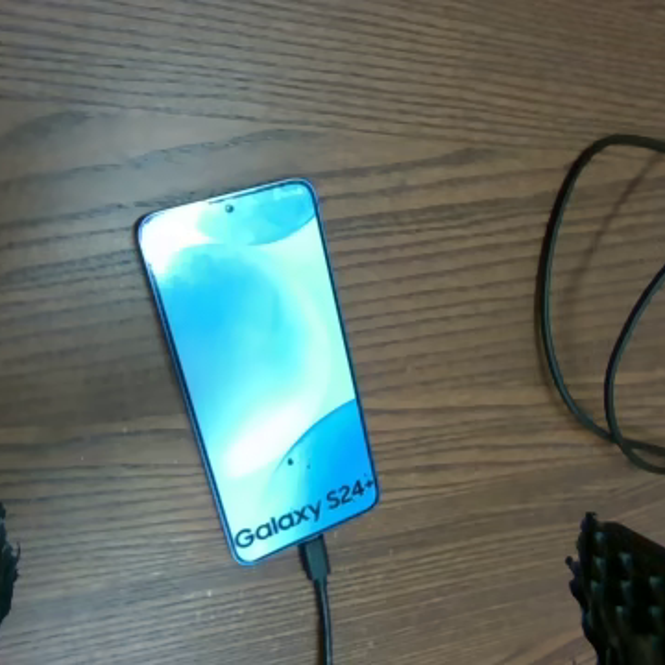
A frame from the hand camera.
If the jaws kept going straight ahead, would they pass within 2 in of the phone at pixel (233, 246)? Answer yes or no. Yes
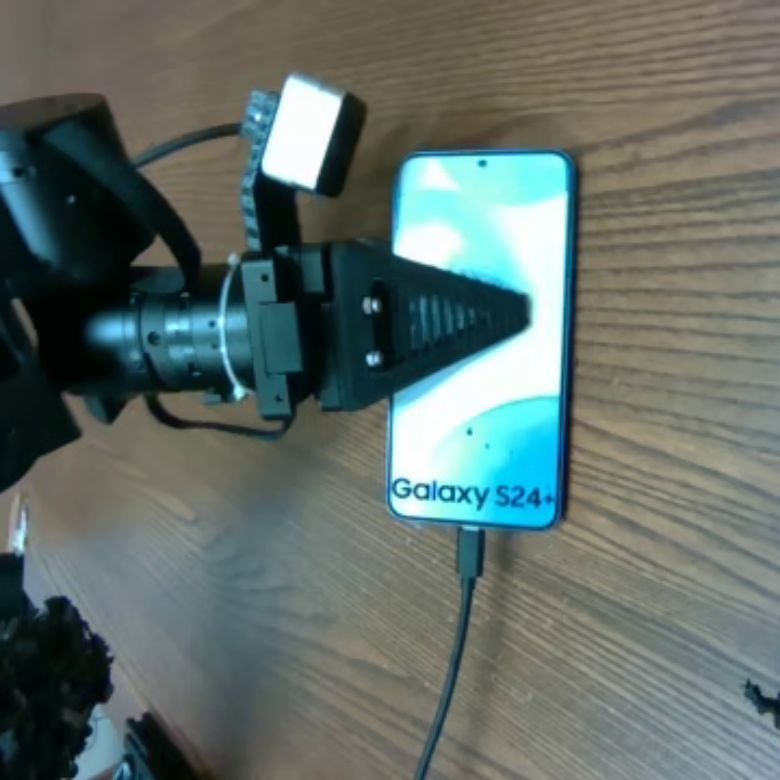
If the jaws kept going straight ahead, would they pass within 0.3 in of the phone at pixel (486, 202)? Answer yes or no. No
